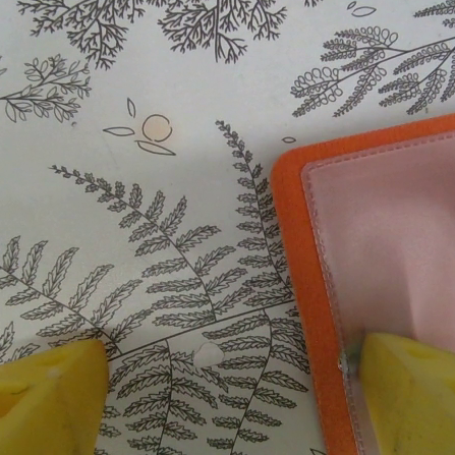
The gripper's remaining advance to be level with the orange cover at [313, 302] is 0.006 meters.
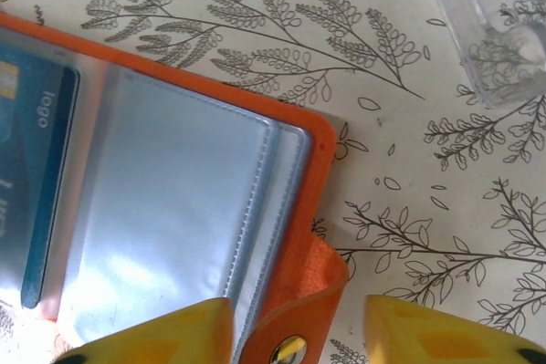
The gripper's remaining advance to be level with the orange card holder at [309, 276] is 0.012 meters.
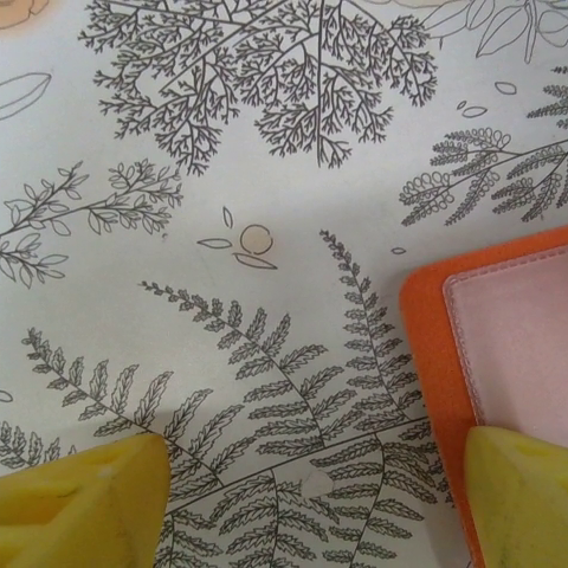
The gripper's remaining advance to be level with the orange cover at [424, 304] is 0.019 meters.
